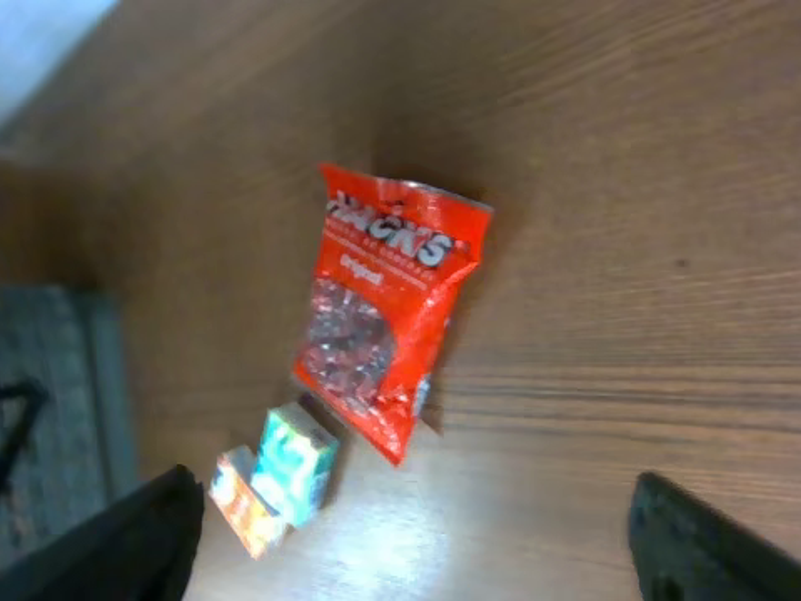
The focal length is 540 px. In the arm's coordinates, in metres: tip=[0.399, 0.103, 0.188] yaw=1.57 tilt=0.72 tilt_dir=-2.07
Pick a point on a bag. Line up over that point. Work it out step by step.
Bag: at (382, 309)
Going straight down, the gripper lands at: (674, 339)
Error right in the picture ≈ -0.147 m
Error up in the picture ≈ 0.005 m
Picture right, in the arm's axes = (cos(yaw), sin(yaw)) = (cos(1.57), sin(1.57)) = (0.001, 1.000)
Picture up, in the arm's axes = (-sin(yaw), cos(yaw)) = (-1.000, 0.001)
Move = error right × picture right + error up × picture up = -0.147 × (0.001, 1.000) + 0.005 × (-1.000, 0.001) = (-0.005, -0.147) m
Goal = tip + move = (0.399, 0.103) + (-0.005, -0.147) = (0.394, -0.044) m
Length of the move = √((-0.005)² + (-0.147)²) = 0.147 m
Lined up before the move (within 0.02 m)? 0.147 ≥ 0.02, so no
